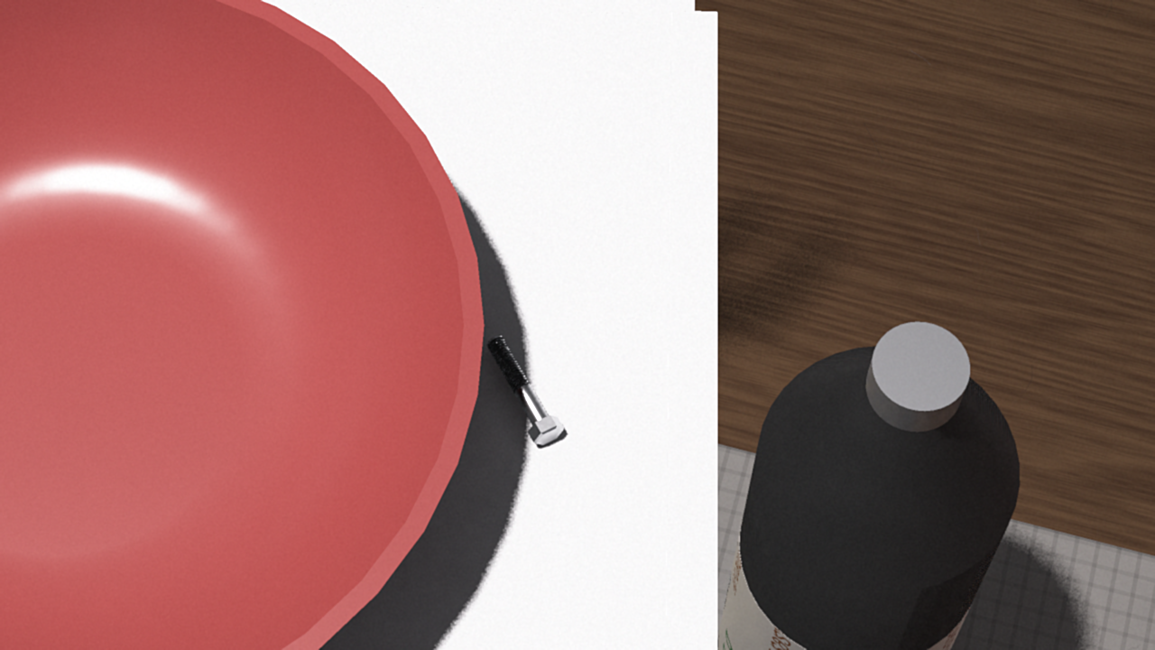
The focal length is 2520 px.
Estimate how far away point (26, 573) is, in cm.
37.9
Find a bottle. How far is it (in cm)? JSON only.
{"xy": [873, 502], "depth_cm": 80.2}
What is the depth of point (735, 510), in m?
1.08
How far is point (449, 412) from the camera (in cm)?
36.8
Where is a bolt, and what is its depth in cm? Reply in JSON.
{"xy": [525, 394], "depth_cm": 39.4}
